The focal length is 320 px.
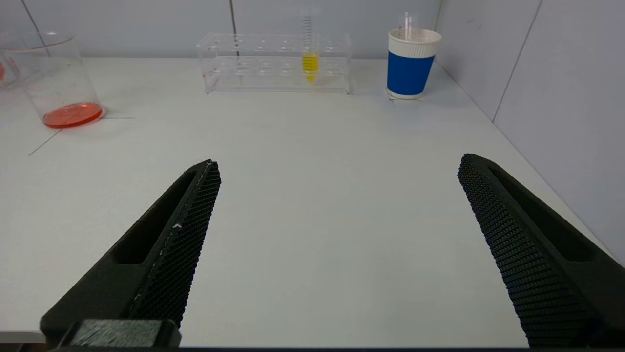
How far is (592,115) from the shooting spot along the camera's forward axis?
292 mm

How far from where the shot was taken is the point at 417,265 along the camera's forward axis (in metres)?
0.258

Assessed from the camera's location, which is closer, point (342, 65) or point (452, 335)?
point (452, 335)

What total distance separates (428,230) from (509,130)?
0.227 meters

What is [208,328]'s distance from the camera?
21.6 cm

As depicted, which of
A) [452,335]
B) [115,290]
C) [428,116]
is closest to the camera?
[115,290]

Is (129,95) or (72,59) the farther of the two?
(129,95)

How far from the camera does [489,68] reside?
46.1cm

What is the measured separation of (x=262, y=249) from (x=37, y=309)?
16.3 centimetres

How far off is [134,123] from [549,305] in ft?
1.586

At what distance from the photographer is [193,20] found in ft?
2.040

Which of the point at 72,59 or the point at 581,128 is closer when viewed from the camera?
the point at 581,128

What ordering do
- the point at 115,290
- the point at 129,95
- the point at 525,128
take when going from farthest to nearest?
the point at 129,95 → the point at 525,128 → the point at 115,290

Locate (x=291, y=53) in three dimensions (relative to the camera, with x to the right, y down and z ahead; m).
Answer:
(-0.049, -0.263, 0.657)

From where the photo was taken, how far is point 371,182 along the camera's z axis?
340 millimetres

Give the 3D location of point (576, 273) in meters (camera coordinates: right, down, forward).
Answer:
(0.059, 0.021, 0.071)

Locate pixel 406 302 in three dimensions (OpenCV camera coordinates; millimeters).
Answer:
(67, 90, 232)

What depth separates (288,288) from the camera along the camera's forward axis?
0.241 m

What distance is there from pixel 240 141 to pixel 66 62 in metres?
0.239

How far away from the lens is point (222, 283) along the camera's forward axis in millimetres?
243

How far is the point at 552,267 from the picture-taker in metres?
0.074

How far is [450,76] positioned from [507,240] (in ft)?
1.873

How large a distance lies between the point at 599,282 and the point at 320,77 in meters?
0.497
